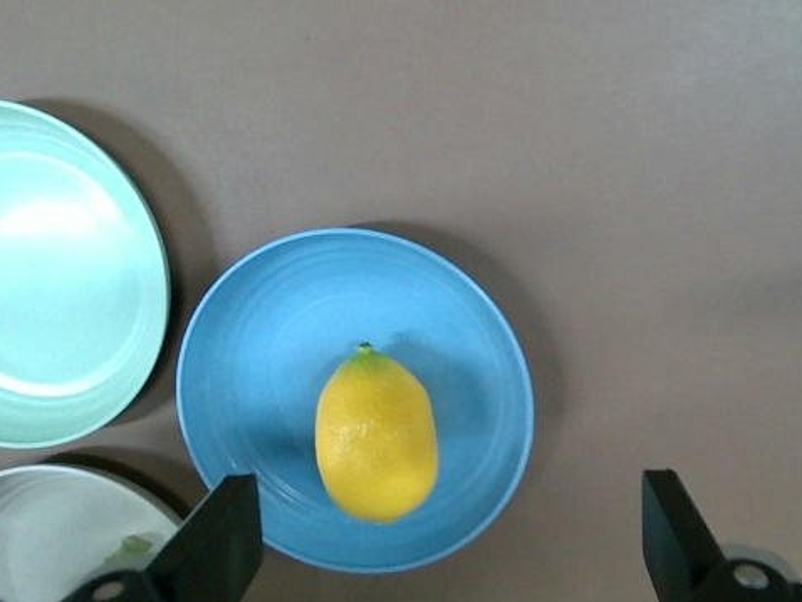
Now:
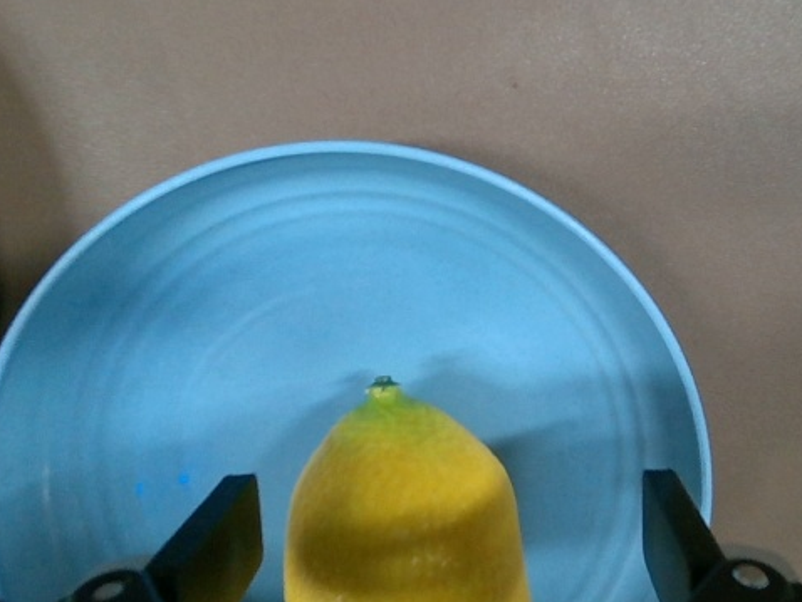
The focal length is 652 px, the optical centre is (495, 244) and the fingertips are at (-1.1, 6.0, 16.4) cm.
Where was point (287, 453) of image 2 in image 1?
[322, 379]
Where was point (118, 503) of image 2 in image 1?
[240, 399]
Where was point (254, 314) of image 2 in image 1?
[305, 309]
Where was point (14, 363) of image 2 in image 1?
[194, 330]
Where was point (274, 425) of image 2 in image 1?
[315, 364]
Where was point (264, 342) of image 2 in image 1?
[310, 323]
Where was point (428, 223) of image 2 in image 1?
[391, 264]
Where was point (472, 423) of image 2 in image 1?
[412, 366]
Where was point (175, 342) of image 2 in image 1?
[266, 322]
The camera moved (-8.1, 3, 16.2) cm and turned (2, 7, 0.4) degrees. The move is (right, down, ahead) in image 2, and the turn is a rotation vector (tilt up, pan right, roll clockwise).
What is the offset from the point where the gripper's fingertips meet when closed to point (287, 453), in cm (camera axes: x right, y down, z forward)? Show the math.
In image 1: (322, 379)
Lens distortion: small
Without the rotation = (322, 379) rotated by (-2, -7, -0.4) degrees = (233, 411)
Disparity in x = 233 - 287 = -54 px
Pixels from centre = 233 - 495 = -262 px
Depth = (focal length × move right - pixels from centre × move ahead) / disparity = (652 × (-8.1) - (-262) × 16.2) / (-54) = (-5281.2 - (-4244.4)) / (-54) = -1036.8 / (-54) = 19.2 cm
Right of the camera = (x - centre x) × depth / focal length = (287 - 495) × 19.2 / 652 = -6.1 cm
Down from the camera = (y - centre y) × depth / focal length = (453 - 244) × 19.2 / 652 = 6.2 cm
Offset = (right, down, depth) - fingertips = (-6.1, 6.2, 19.2) - (-1.1, 6.0, 16.4) = (-5.0, 0.2, 2.8) cm
Between the fingers? no
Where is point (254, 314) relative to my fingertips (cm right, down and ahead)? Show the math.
In image 1: (305, 309)
Lens distortion: small
Without the rotation = (305, 309) rotated by (-2, -7, -0.4) degrees = (214, 337)
Disparity in x = 214 - 254 = -40 px
Pixels from centre = 214 - 495 = -281 px
Depth = (focal length × move right - pixels from centre × move ahead) / disparity = (652 × (-8.1) - (-281) × 16.2) / (-40) = (-5281.2 - (-4552.2)) / (-40) = -729 / (-40) = 18.2 cm
Right of the camera = (x - centre x) × depth / focal length = (254 - 495) × 18.2 / 652 = -6.7 cm
Down from the camera = (y - centre y) × depth / focal length = (314 - 244) × 18.2 / 652 = 2.0 cm
Offset = (right, down, depth) - fingertips = (-6.7, 2.0, 18.2) - (-1.1, 6.0, 16.4) = (-5.6, -4.0, 1.8) cm
Between the fingers? no
